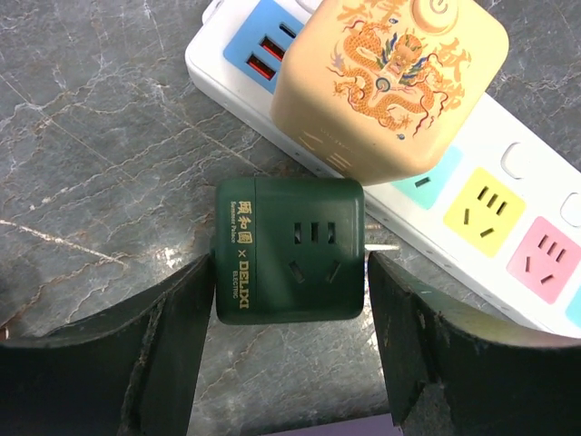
**If a laser dot intended for the long white power strip fell on the tan cube plug, would the dot be off to the left or right of where it should be?**
Left.

**If the tan cube plug and the long white power strip were both pushed leftward across the camera's view, which of the tan cube plug or the long white power strip would be in the lead?**
The tan cube plug.

**Suppose a laser rangefinder on the camera measures both. Which reflection returns sooner, the tan cube plug or the long white power strip?**
The tan cube plug.

